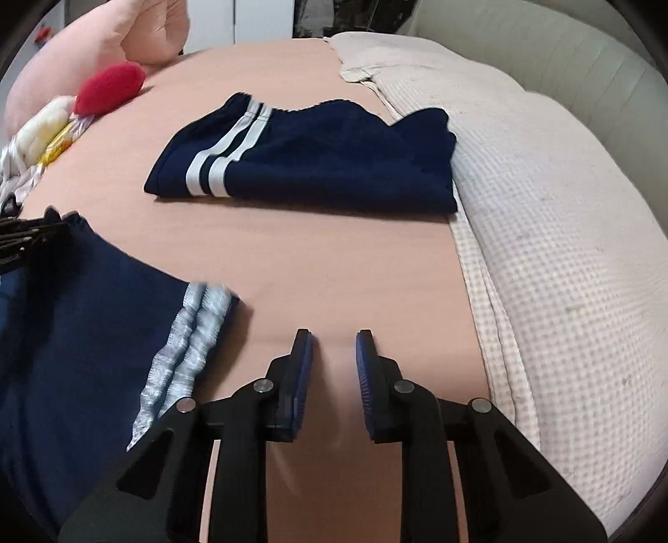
> Estimate depth: the spot at (533, 361). A rough figure will do. Don't use digits.
Ten centimetres.
> Estimate depth: the spot at (240, 375). A rough figure will do. Don't use digits.
Eleven centimetres.
> Estimate depth: the spot at (158, 127). A rough figure will do. Don't use digits.
Twenty-five centimetres.
